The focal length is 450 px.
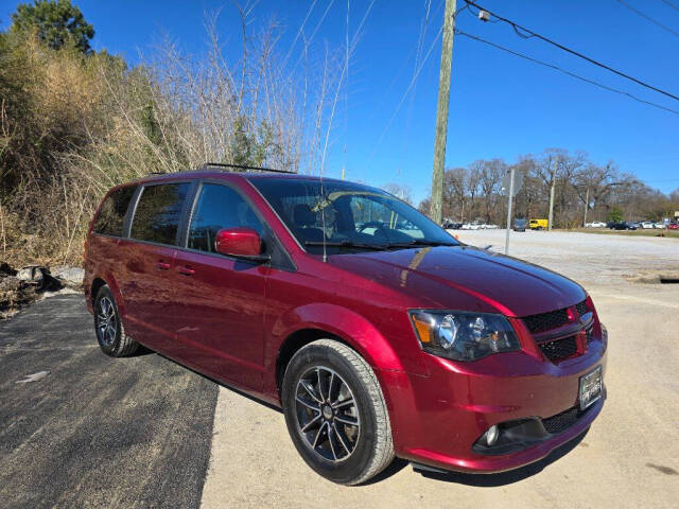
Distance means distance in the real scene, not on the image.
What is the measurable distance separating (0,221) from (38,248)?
0.85m

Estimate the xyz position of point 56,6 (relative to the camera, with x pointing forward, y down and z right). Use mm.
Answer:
(23797, -13242, -15113)

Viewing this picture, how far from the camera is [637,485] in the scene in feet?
7.95

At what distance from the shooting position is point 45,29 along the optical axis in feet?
76.4

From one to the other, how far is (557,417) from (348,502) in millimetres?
1121

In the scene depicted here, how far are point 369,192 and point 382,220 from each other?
1.56 feet

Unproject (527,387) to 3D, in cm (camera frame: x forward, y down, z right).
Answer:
(201, 60, 85)

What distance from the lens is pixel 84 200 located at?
382 inches

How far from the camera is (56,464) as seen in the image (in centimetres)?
251

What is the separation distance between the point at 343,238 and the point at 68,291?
6.89 metres

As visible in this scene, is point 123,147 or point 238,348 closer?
point 238,348

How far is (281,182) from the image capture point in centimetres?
317

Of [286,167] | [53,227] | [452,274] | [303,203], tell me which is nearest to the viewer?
[452,274]

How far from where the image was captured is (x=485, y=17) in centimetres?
1016

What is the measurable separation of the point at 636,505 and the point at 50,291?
8487 millimetres

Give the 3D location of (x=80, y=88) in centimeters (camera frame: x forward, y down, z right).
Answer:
(1222, -456, -712)

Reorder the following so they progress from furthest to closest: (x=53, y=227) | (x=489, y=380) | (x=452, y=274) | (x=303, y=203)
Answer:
(x=53, y=227), (x=303, y=203), (x=452, y=274), (x=489, y=380)

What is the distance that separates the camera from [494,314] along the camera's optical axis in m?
2.09

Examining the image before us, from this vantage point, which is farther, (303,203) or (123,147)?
(123,147)

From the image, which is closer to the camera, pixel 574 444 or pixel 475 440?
pixel 475 440

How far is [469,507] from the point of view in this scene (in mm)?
2221

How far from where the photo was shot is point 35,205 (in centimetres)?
1032

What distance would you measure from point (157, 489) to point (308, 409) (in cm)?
86
